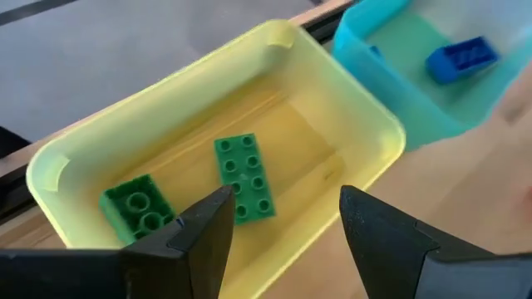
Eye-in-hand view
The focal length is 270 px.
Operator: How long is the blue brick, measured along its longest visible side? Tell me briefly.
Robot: It measures roughly 6.6 centimeters.
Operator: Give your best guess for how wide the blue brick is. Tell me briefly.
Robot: Roughly 3.4 centimeters.
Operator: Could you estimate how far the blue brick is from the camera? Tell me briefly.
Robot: About 26.3 centimeters.
